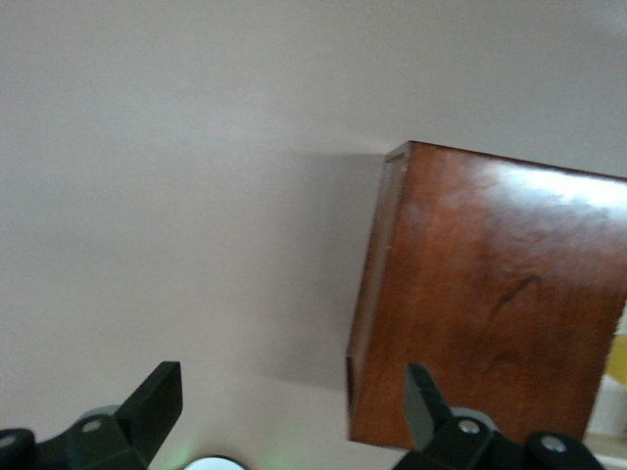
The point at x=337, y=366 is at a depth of 65.2cm.
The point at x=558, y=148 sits 57.6cm from the camera.
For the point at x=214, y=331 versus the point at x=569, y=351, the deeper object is the point at x=214, y=331.
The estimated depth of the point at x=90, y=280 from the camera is 65.9cm.
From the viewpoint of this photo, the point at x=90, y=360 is 68.3cm away.
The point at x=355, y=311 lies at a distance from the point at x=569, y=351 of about 31.0cm.
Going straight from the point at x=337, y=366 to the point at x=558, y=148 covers 49.6cm.
